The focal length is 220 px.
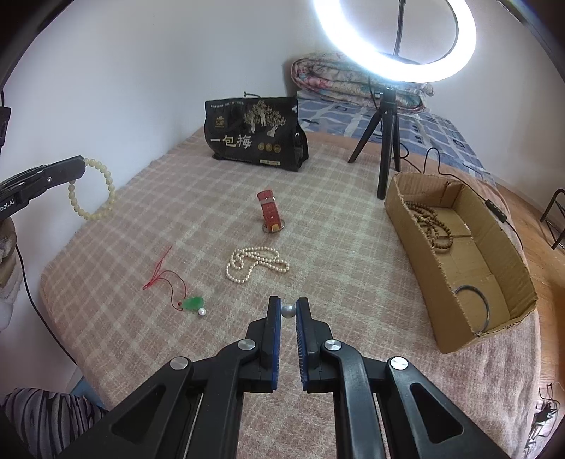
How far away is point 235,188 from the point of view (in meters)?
0.390

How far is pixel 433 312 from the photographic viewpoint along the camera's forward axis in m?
0.195

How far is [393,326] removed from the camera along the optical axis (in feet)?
0.675

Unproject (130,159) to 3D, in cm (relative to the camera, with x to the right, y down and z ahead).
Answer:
(-42.5, -23.8, 45.6)

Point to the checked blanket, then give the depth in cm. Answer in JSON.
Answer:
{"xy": [353, 247], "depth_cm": 28.2}

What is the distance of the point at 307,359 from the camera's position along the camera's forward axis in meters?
0.075

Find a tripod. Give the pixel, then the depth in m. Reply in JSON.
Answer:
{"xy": [387, 141], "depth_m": 0.321}

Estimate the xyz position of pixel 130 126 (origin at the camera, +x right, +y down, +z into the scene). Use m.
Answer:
(-0.413, -0.320, 0.409)

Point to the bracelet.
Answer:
[94,191]

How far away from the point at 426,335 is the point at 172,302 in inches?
12.07

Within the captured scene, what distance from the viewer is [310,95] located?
0.990 metres

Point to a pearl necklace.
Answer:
(256,263)

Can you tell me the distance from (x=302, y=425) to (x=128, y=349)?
221mm

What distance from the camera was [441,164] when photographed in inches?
17.83

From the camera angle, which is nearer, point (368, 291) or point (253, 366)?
point (253, 366)

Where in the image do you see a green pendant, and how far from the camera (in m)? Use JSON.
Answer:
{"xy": [191, 303], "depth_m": 0.241}

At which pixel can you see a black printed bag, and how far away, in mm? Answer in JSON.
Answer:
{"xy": [253, 136], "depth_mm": 415}

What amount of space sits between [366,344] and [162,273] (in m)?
0.274

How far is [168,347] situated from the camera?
203 mm

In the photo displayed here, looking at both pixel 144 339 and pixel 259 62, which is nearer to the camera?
pixel 144 339

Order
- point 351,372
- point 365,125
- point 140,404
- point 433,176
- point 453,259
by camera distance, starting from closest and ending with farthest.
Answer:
point 140,404 < point 351,372 < point 453,259 < point 433,176 < point 365,125

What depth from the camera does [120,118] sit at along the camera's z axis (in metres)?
0.372

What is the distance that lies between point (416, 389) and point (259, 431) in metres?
0.169
